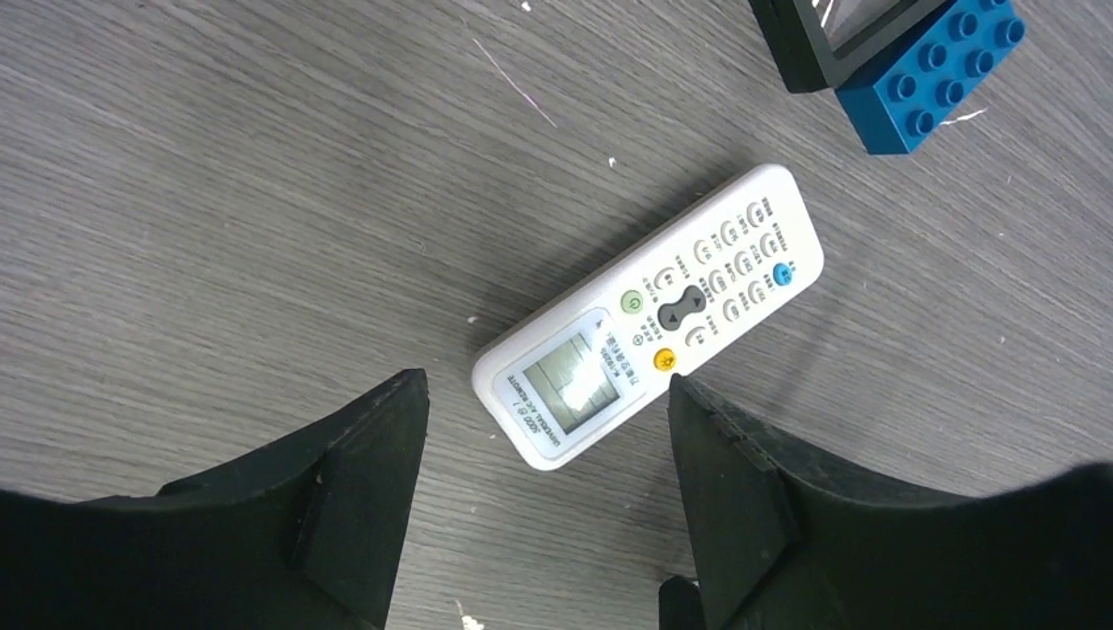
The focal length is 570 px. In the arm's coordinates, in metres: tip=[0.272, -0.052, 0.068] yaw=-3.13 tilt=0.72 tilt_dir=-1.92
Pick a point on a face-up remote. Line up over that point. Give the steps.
Face-up remote: at (650, 315)
Going straight down, the gripper lands at: (513, 353)
Offset right in the image ≈ 0.046 m
Offset up in the image ≈ 0.010 m
Image right, in the arm's axes = (cos(yaw), sin(yaw)) = (cos(-3.13), sin(-3.13)) = (-1.000, -0.012)
Image up, in the arm's axes = (-sin(yaw), cos(yaw)) = (0.012, -1.000)
Move = offset right × image right + offset up × image up = 0.046 × (-1.000, -0.012) + 0.010 × (0.012, -1.000) = (-0.046, -0.011) m
Target = tip + move = (0.272, -0.052) + (-0.046, -0.011) = (0.226, -0.063) m
Distance to move = √((-0.046)² + (-0.011)²) = 0.047 m
Lined up before the move (within 0.02 m)? 0.047 ≥ 0.02, so no
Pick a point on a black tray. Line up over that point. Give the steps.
Black tray: at (840, 41)
Going straight down, the gripper lands at: (513, 353)
Offset right in the image ≈ 0.122 m
Offset up in the image ≈ 0.105 m
Image right, in the arm's axes = (cos(yaw), sin(yaw)) = (cos(-3.13), sin(-3.13)) = (-1.000, -0.012)
Image up, in the arm's axes = (-sin(yaw), cos(yaw)) = (0.012, -1.000)
Move = offset right × image right + offset up × image up = 0.122 × (-1.000, -0.012) + 0.105 × (0.012, -1.000) = (-0.121, -0.106) m
Target = tip + move = (0.272, -0.052) + (-0.121, -0.106) = (0.151, -0.158) m
Distance to move = √((-0.121)² + (-0.106)²) = 0.161 m
Lined up before the move (within 0.02 m)? 0.161 ≥ 0.02, so no
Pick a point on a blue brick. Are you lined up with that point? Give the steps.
Blue brick: at (932, 71)
Going straight down, the gripper lands at: (513, 353)
Offset right in the image ≈ 0.156 m
Offset up in the image ≈ 0.095 m
Image right, in the arm's axes = (cos(yaw), sin(yaw)) = (cos(-3.13), sin(-3.13)) = (-1.000, -0.012)
Image up, in the arm's axes = (-sin(yaw), cos(yaw)) = (0.012, -1.000)
Move = offset right × image right + offset up × image up = 0.156 × (-1.000, -0.012) + 0.095 × (0.012, -1.000) = (-0.155, -0.097) m
Target = tip + move = (0.272, -0.052) + (-0.155, -0.097) = (0.117, -0.149) m
Distance to move = √((-0.155)² + (-0.097)²) = 0.183 m
Lined up (within 0.02 m)? 0.183 ≥ 0.02, so no
